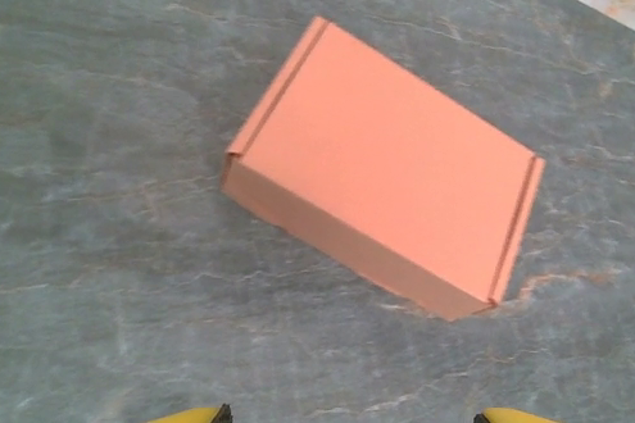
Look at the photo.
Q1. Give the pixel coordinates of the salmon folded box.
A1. 385,221

